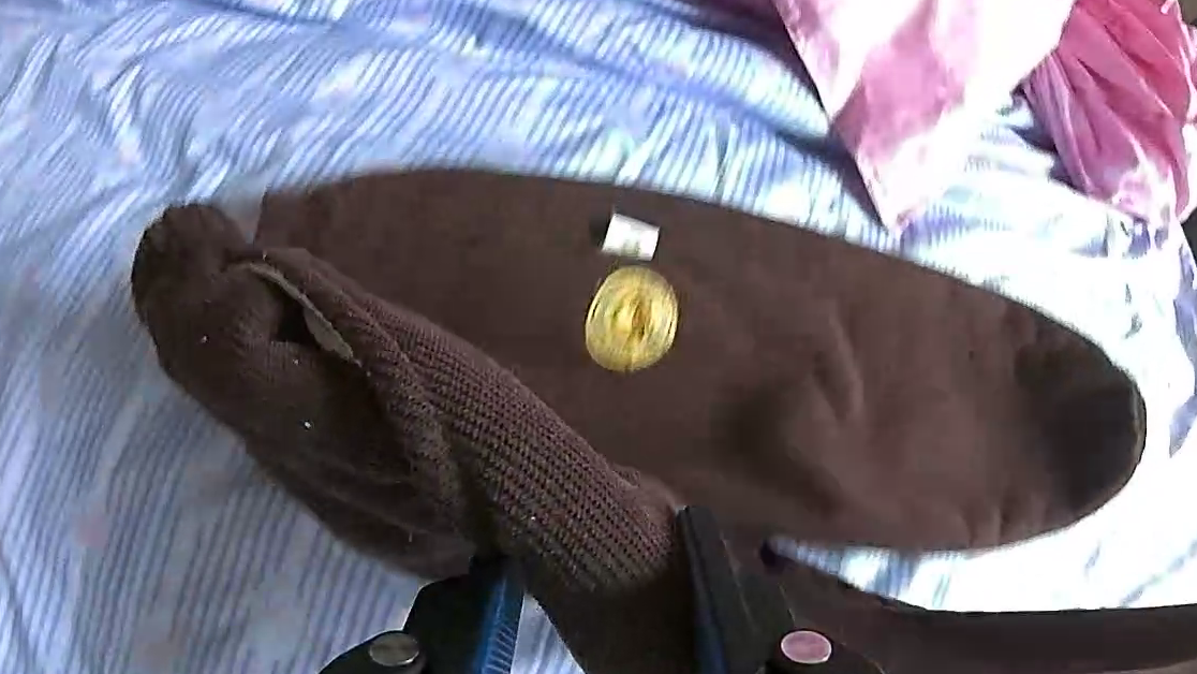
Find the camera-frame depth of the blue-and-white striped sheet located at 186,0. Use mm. about 318 mm
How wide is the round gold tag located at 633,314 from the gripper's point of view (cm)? about 4.4 cm
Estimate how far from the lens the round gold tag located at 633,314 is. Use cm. about 30.1 cm
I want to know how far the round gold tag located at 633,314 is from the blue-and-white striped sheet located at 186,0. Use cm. about 35.9 cm
